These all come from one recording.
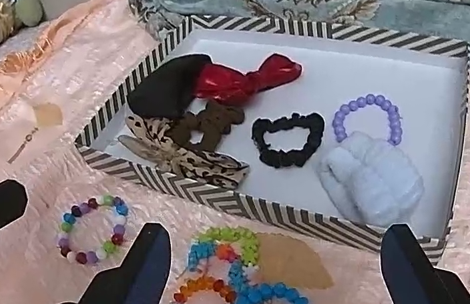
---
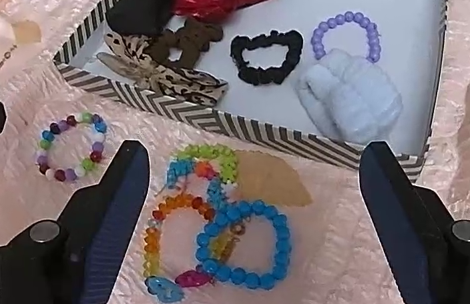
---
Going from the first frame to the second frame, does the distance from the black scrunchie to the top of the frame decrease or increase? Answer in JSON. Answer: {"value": "decrease"}
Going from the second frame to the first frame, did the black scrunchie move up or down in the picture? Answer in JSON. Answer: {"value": "down"}
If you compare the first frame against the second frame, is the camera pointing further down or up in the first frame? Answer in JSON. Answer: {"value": "up"}
